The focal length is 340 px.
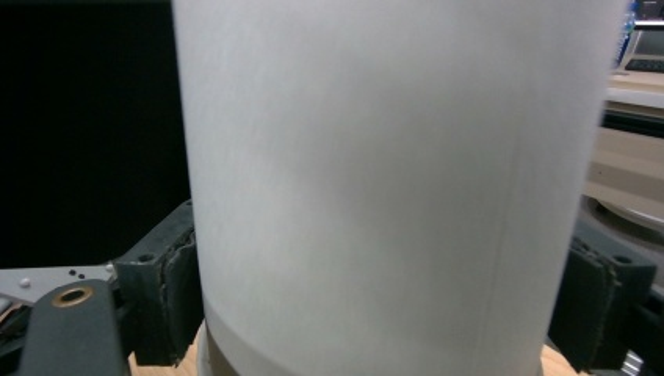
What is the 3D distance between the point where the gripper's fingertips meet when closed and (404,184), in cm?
6.8

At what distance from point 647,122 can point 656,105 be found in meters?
0.28

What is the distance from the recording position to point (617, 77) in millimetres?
1204

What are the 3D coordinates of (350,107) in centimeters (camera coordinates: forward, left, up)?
(4.2, -0.2, 1.0)

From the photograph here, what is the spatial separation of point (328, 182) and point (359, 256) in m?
0.01

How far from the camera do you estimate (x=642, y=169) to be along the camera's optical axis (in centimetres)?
117.2

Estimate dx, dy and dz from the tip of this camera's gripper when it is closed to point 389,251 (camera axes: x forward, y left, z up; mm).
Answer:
(-65, 1, -2)

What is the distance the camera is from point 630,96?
106.3 centimetres

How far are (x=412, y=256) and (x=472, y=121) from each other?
2.0 cm

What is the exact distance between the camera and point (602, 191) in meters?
1.28

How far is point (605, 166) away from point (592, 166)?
38 mm

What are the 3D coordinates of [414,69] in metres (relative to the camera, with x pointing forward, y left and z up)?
(0.040, -0.010, 0.014)

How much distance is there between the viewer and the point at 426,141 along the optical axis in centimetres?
4.2

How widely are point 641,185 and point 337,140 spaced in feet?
5.18

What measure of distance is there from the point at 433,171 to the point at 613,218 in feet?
7.43

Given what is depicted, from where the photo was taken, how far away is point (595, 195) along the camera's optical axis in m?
1.31

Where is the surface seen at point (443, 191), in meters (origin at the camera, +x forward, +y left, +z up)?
(0.045, -0.015, -0.001)

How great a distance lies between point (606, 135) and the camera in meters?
1.22

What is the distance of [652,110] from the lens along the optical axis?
104.6 cm

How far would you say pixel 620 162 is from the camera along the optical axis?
1.21 meters
